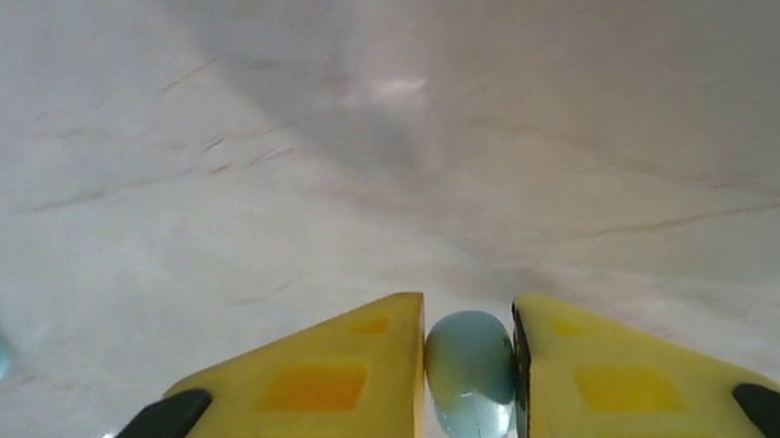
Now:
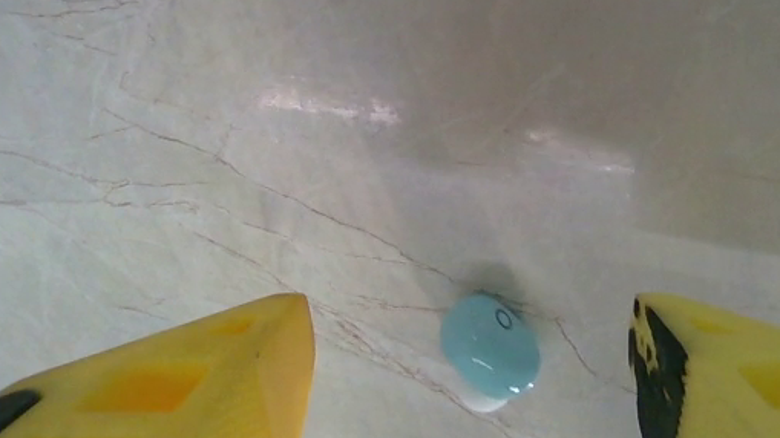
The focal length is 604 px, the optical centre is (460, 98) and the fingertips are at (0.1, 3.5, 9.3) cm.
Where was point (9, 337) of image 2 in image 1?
[119, 362]
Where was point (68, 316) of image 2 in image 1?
[180, 324]
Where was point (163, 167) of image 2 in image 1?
[263, 106]
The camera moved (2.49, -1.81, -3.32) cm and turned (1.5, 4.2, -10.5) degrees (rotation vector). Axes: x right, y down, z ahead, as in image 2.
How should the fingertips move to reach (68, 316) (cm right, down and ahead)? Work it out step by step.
Same point in image 1: (180, 324)
Lens distortion: small
Corrected for the turn = (180, 324) rotated by (-1.5, -4.2, 10.5) degrees = (81, 290)
Disparity in y = 290 − 316 = -26 px
Pixels from centre = 290 − 98 = 192 px
Depth = (focal length × move down − pixels from centre × move ahead) ÷ disparity = (604 × (-1.81) − 192 × (-3.32)) ÷ (-26) = (-1093.24 − (-637.44)) ÷ (-26) = -455.8 ÷ (-26) = 17.5 cm
Right of the camera ≈ -11.5 cm
Down from the camera ≈ 6.4 cm
From the fingertips = (right, down, depth) − fingertips = (-11.5, 6.4, 17.5) − (0.1, 3.5, 9.3) = (-11.6, 2.9, 8.2) cm
Between the fingers? no
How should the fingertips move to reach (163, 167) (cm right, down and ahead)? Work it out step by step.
Same point in image 1: (263, 106)
Lens distortion: small
Corrected for the turn = (263, 106) rotated by (-1.5, -4.2, 10.5) degrees = (213, 81)
Disparity in y = 81 − 167 = -86 px
Pixels from centre = 81 − 98 = -17 px
Depth = (focal length × move down − pixels from centre × move ahead) ÷ disparity = (604 × (-1.81) − (-17) × (-3.32)) ÷ (-86) = (-1093.24 − 56.44) ÷ (-86) = -1149.68 ÷ (-86) = 13.4 cm
Right of the camera = (x − centre x) × depth ÷ focal length = (163 − 460) × 13.4 ÷ 604 = -6.6 cm
Down from the camera = (y − centre y) × depth ÷ focal length = (167 − 98) × 13.4 ÷ 604 = 1.5 cm
From the fingertips = (right, down, depth) − fingertips = (-6.6, 1.5, 13.4) − (0.1, 3.5, 9.3) = (-6.7, -2.0, 4.1) cm
Between the fingers? no
